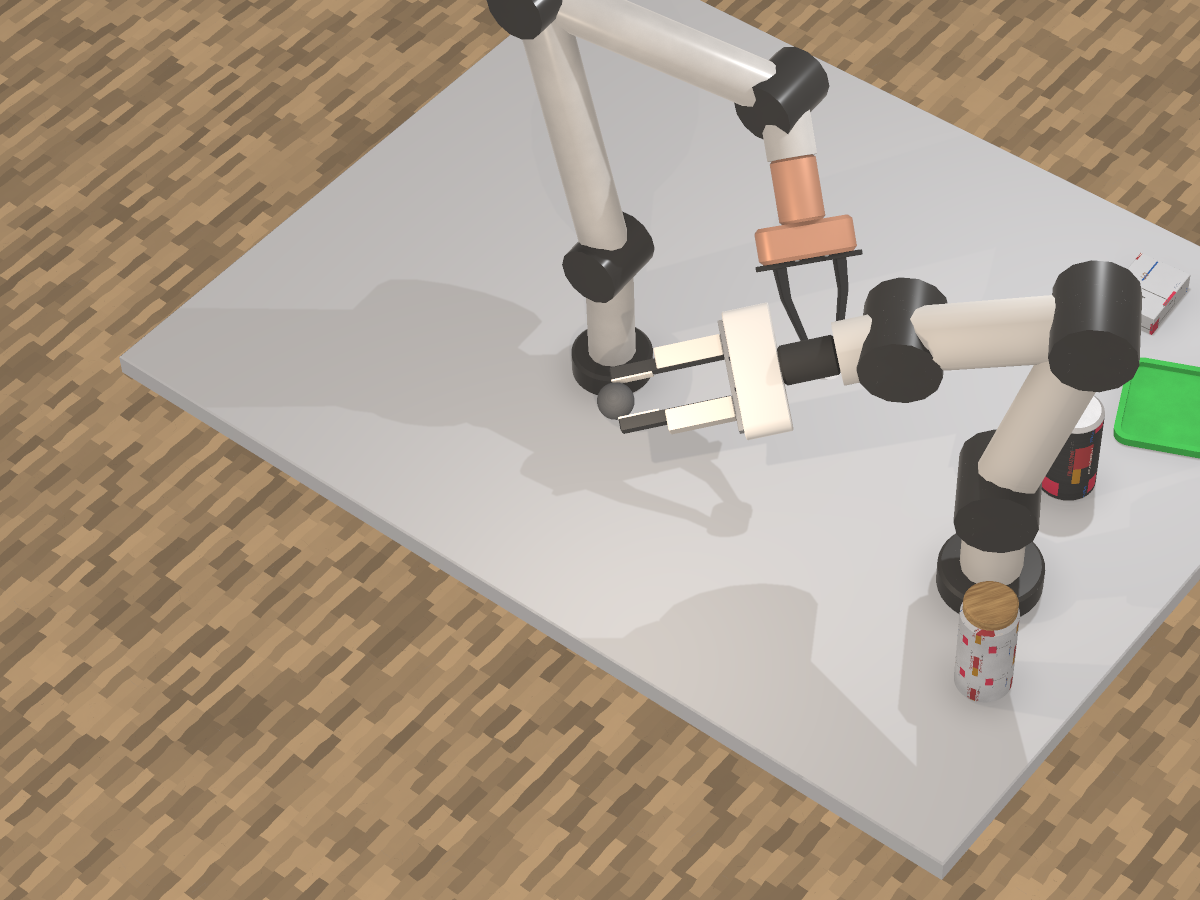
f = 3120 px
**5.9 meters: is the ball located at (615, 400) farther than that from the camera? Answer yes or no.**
no

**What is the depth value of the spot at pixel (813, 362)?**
3.26 meters

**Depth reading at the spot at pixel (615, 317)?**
3.56 meters

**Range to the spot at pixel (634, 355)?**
3.63 meters

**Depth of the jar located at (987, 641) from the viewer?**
3.24 meters

